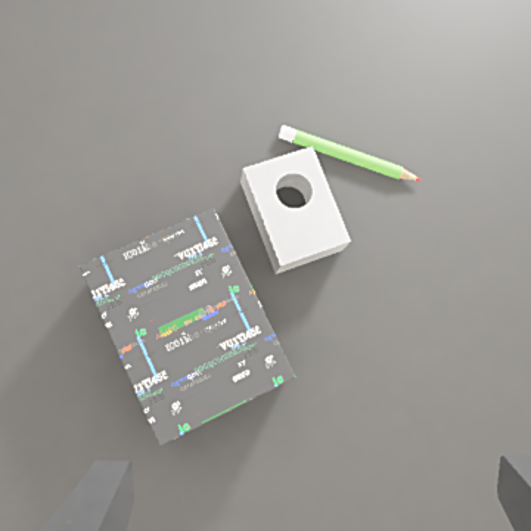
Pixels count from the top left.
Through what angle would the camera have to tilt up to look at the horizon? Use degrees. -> 77
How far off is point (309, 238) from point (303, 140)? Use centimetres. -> 8.5
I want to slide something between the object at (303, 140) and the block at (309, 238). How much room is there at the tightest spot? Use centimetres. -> 1.0
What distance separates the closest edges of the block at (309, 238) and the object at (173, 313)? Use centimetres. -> 2.7
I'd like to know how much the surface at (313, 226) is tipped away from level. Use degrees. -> 0
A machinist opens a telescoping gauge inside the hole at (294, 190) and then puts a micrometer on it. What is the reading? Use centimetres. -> 2.7
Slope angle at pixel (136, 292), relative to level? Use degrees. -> 0
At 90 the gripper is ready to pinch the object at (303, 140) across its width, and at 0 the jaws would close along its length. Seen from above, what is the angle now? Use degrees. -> 18
